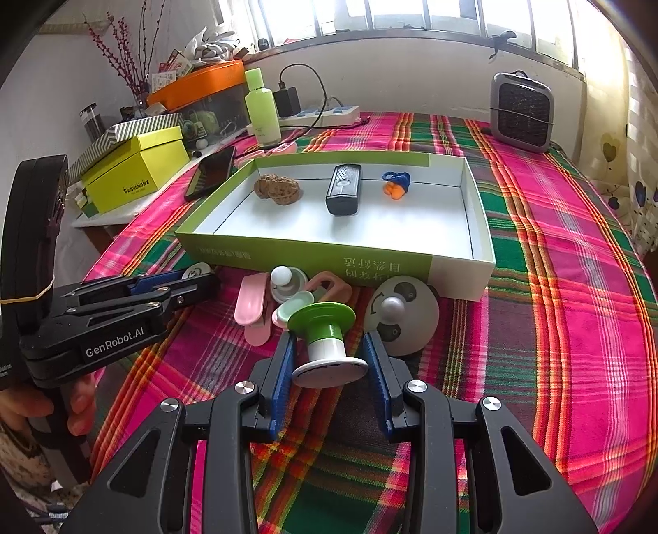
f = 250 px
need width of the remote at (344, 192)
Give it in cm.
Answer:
Something like 2.8 cm.
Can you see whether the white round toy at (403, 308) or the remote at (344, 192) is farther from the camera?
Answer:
I think the remote.
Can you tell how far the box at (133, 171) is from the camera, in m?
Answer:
Somewhere near 0.371 m.
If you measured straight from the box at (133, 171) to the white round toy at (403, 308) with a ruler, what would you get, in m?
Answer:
The distance is about 0.547 m.
